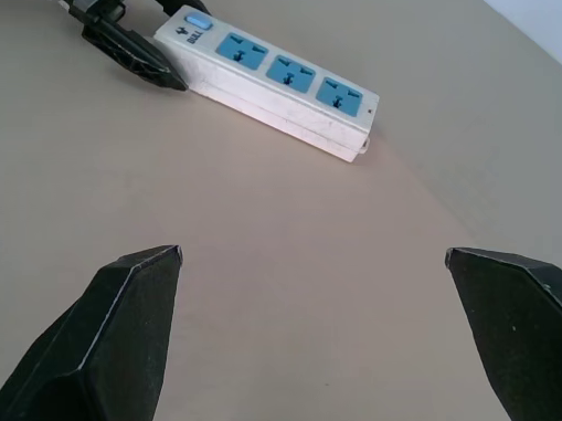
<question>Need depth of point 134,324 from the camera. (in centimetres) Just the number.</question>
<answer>7.3</answer>
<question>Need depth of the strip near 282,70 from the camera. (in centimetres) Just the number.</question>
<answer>34.2</answer>
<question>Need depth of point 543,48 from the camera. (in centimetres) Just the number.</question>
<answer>58.4</answer>
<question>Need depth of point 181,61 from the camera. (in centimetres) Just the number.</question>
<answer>32.9</answer>
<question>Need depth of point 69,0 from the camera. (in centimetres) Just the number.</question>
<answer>30.9</answer>
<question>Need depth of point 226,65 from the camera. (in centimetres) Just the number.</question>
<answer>32.5</answer>
